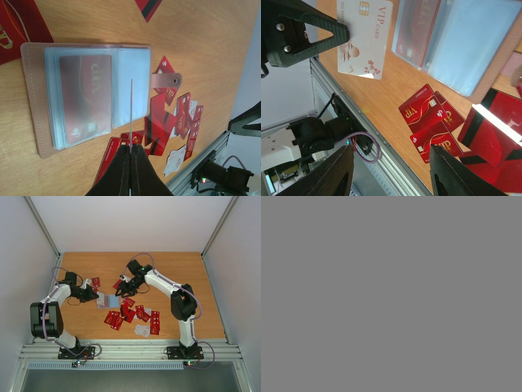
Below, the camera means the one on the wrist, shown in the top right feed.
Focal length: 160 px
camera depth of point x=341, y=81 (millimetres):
450
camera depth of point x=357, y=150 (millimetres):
470
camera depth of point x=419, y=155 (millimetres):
285
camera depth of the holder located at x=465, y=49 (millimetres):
165
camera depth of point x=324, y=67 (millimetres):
533
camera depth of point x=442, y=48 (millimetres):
184
